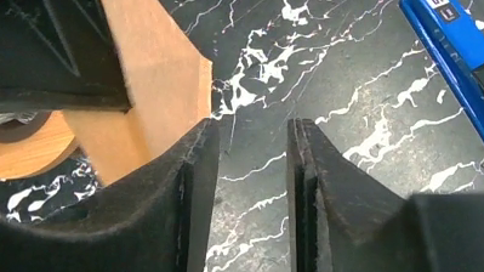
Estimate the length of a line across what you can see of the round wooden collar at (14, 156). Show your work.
Actual size: about 2.8 cm
Endpoints: (8, 132), (20, 177)
Size in the image = sqrt((20 - 8)^2 + (177 - 132)^2) = 47 px
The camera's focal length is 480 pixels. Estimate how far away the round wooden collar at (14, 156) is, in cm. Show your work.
Depth = focal length * actual size / size in the image = 480 * 2.8 / 47 = 28.6 cm
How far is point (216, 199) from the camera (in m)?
0.395
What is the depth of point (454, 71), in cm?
37.5
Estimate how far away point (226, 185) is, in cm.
39.6
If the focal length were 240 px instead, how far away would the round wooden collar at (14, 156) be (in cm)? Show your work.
Depth = focal length * actual size / size in the image = 240 * 2.8 / 47 = 14.3 cm
